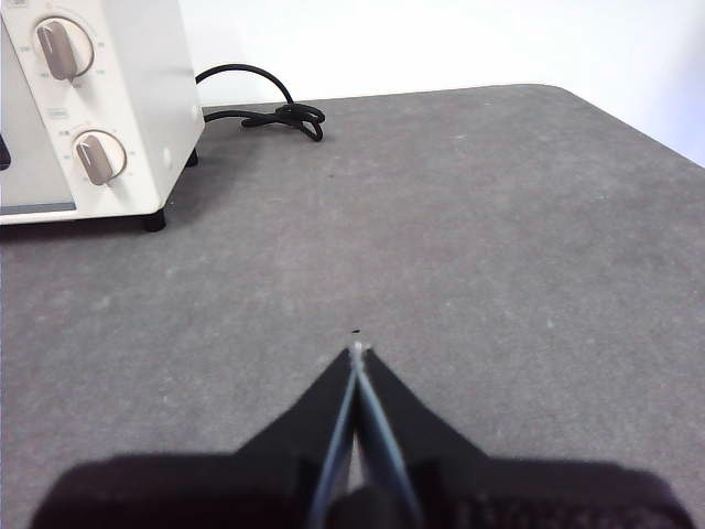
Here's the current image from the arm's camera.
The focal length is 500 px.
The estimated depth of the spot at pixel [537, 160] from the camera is 53 cm.
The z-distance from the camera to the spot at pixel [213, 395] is 28 cm.
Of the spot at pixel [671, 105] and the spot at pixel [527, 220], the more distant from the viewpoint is the spot at pixel [671, 105].
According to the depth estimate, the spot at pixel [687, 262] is 37 cm from the camera.
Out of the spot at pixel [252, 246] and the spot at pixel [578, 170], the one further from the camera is the spot at pixel [578, 170].
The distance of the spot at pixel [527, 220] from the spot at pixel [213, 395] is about 29 cm.
